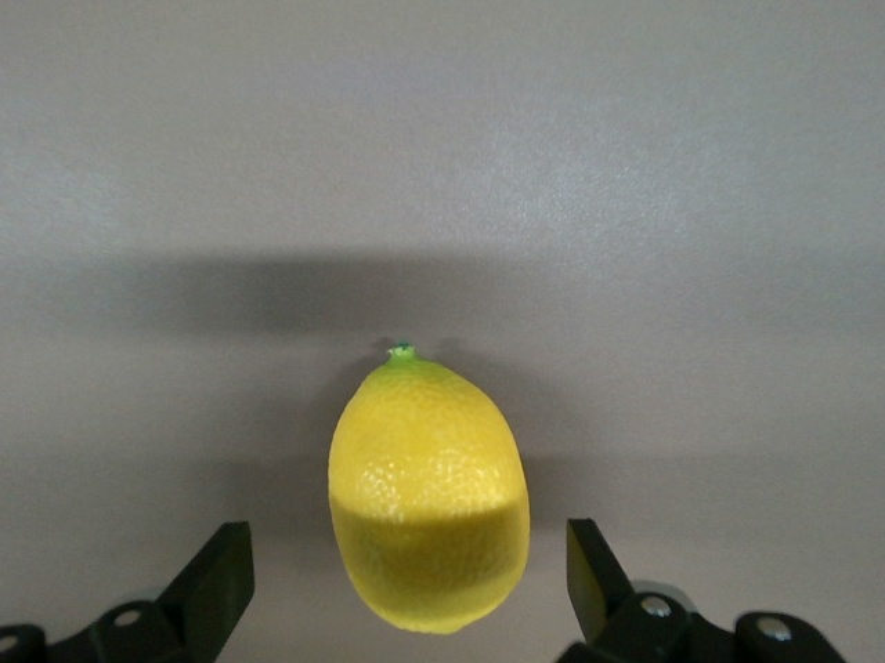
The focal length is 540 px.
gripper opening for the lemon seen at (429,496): 0.056 meters
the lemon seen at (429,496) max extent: 0.088 meters
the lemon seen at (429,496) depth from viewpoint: 0.140 meters
